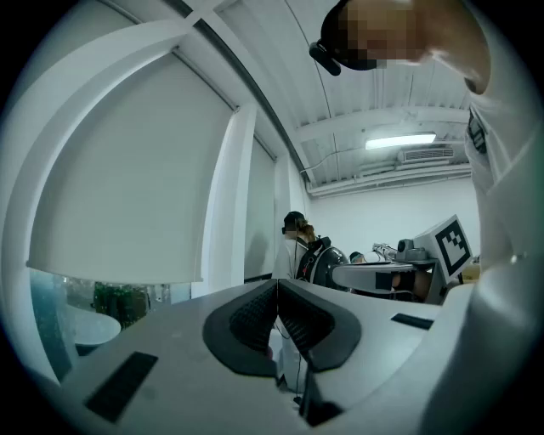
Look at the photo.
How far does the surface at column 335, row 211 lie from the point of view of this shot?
2.681 m.
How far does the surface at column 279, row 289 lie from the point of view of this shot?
0.098 m.
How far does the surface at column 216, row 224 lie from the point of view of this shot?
0.642 m.
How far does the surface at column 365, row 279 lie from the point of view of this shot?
0.118 m.
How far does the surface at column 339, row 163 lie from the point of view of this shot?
2.183 m.
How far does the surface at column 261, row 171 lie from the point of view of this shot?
1.314 m.
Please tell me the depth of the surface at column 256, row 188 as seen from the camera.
1.183 m.
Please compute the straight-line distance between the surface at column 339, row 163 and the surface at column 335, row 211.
1.040 m.
